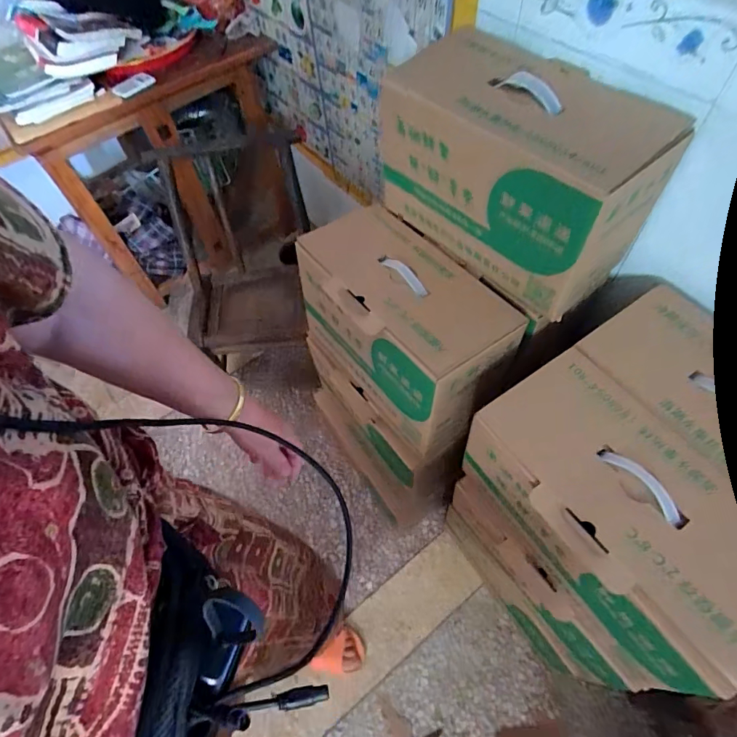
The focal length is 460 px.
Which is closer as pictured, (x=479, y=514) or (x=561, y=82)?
(x=561, y=82)

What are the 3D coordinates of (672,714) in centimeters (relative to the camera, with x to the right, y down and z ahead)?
(57.9, 65.8, 87.6)

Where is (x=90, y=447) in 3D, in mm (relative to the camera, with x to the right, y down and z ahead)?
(-154, 44, 255)

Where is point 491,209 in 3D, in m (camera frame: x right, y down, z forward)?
(0.165, -0.213, 0.615)

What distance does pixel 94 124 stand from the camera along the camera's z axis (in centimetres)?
123.3

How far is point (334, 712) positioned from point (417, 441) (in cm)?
71.2

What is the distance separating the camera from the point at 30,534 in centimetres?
20.5

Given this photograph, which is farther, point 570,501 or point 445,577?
point 445,577

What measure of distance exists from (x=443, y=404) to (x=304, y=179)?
3.776ft

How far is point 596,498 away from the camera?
1.768ft

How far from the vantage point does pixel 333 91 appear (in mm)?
1138

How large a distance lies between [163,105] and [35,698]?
1.40m

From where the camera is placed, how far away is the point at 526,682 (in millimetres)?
1029

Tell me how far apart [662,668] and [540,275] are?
49.4 centimetres

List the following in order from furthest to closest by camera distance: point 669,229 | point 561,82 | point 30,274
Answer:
point 669,229, point 561,82, point 30,274

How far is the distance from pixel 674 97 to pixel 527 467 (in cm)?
47.9

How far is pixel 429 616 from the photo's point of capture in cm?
111.5

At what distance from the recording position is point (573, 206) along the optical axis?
0.53m

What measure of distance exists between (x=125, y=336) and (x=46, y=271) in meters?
0.15

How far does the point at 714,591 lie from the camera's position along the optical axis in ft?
1.55

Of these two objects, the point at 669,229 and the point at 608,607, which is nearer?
the point at 608,607

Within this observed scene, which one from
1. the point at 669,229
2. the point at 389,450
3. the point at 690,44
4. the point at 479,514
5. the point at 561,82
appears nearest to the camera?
the point at 690,44

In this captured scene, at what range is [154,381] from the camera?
1.377ft
